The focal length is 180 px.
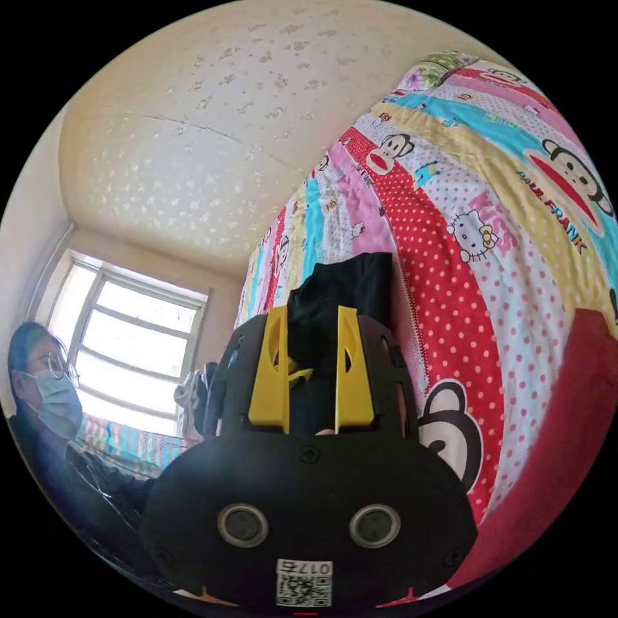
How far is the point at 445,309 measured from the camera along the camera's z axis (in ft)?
0.666

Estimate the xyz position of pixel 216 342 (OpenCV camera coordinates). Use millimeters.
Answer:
(-842, 256, 1546)

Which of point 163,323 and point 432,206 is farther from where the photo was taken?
point 163,323

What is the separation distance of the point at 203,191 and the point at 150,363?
5.166ft

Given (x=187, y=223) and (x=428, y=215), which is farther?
(x=187, y=223)

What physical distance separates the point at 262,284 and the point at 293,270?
399mm

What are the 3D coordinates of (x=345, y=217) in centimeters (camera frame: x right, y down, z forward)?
(11.7, -30.0, 50.0)

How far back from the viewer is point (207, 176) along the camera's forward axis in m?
0.865

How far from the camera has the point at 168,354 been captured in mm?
1449

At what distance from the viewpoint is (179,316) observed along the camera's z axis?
1667 millimetres

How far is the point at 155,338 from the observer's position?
4.627ft

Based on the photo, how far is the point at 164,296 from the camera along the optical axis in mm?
1582

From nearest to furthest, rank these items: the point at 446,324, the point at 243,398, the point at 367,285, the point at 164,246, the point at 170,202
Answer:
the point at 243,398 < the point at 446,324 < the point at 367,285 < the point at 170,202 < the point at 164,246

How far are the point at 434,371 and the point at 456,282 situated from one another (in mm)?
124

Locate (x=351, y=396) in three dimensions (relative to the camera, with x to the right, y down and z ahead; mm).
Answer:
(18, 32, 67)

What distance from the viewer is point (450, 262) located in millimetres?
205

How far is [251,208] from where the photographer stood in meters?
1.138

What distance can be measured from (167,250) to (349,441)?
212.7 cm

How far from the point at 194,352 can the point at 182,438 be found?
76.1 centimetres

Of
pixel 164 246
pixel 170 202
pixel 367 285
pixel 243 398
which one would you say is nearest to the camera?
pixel 243 398

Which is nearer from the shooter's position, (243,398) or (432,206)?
(243,398)

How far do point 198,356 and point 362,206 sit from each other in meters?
1.634

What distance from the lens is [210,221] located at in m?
1.219
